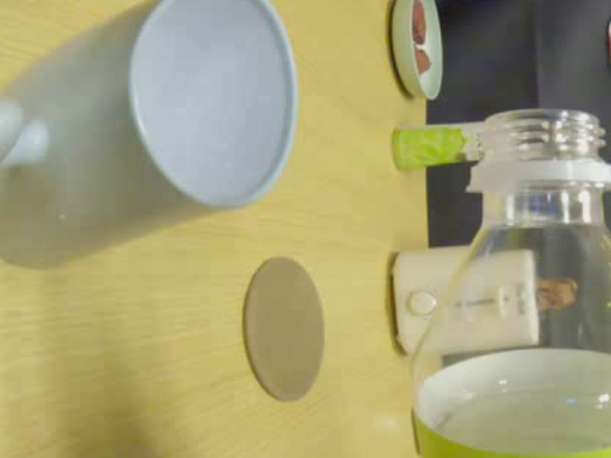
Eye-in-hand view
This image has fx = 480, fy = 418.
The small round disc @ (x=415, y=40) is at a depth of 27.1 inches.
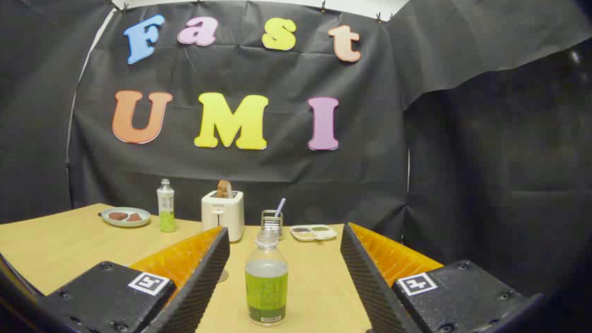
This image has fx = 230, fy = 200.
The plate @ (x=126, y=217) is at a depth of 25.9 inches.
